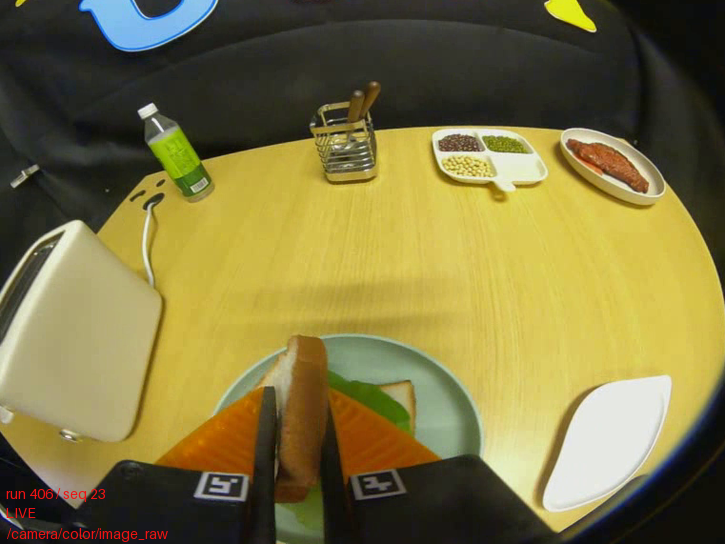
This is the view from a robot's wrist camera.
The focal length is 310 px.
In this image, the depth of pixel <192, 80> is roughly forty-five centimetres.
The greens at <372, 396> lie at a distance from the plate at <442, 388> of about six centimetres.
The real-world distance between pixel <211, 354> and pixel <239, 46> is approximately sixty-one centimetres.
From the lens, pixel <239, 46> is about forty centimetres away.
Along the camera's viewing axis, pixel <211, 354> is twenty-seven centimetres out.
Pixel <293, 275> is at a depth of thirty-two centimetres.
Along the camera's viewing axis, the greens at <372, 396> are nineteen centimetres out.
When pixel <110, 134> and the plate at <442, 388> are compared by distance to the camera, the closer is the plate at <442, 388>.
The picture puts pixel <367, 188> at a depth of forty-one centimetres.
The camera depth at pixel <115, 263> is twenty-four centimetres.
